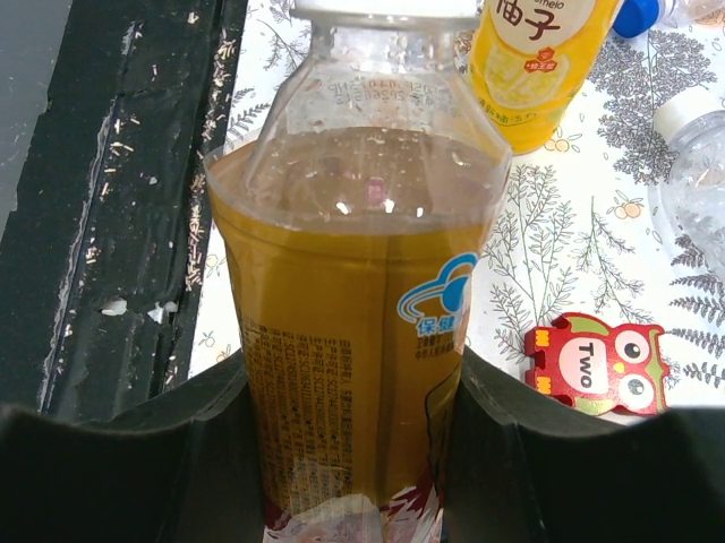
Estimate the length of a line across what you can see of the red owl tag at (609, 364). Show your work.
True size ≈ 6.7 cm
Opposite edges: (534, 364), (665, 364)
Apparent size = 665 − 534 = 131 px
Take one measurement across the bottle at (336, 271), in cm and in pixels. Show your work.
True size ≈ 4.2 cm
Opposite edges: (230, 271), (471, 271)
Apparent size = 471 − 230 = 241 px
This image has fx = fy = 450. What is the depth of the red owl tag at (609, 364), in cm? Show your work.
Depth = focal length × true size ÷ apparent size = 450 × 6.7 ÷ 131 = 23.0 cm
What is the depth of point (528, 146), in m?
0.285
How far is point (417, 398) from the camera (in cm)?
8.5
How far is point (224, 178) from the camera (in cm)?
7.9
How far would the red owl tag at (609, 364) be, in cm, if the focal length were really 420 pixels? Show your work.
Depth = focal length × true size ÷ apparent size = 420 × 6.7 ÷ 131 = 21.5 cm
